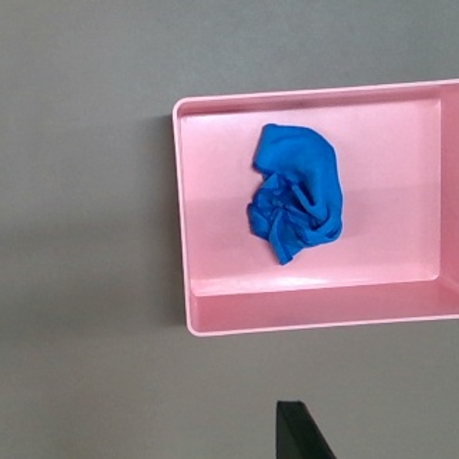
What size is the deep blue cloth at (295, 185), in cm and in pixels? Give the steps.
Actual span ~ 14.3 cm
Edges: (295, 127), (295, 254)
Span in pixels = 254 - 127 = 127 px
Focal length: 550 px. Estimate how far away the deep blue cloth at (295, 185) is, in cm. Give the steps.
Distance = focal length * actual span / span in pixels = 550 * 14.3 / 127 = 61.9 cm
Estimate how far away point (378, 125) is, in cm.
61.3
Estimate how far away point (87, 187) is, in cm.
62.9
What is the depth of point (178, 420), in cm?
67.7
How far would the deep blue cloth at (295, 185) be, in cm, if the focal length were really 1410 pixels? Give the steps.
Distance = focal length * actual span / span in pixels = 1410 * 14.3 / 127 = 158.8 cm
